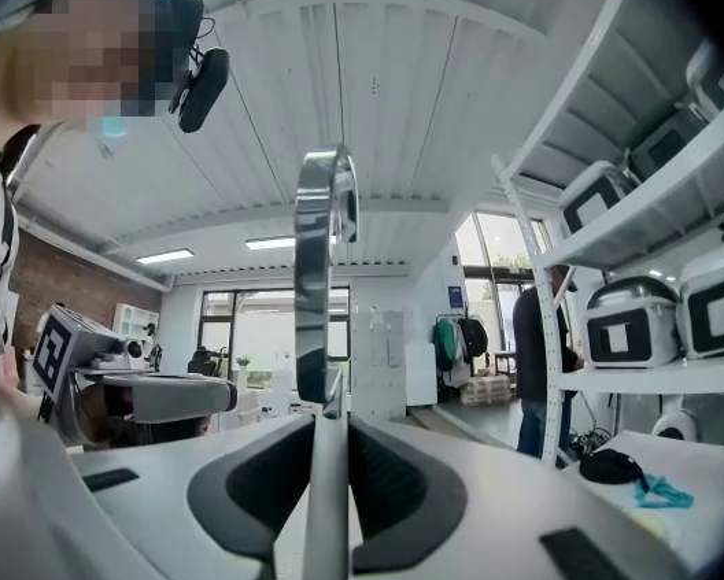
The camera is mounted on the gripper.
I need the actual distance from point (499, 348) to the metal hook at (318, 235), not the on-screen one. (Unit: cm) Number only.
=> 436
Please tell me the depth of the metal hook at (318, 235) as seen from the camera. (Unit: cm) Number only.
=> 8
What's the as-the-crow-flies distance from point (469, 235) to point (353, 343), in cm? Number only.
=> 325
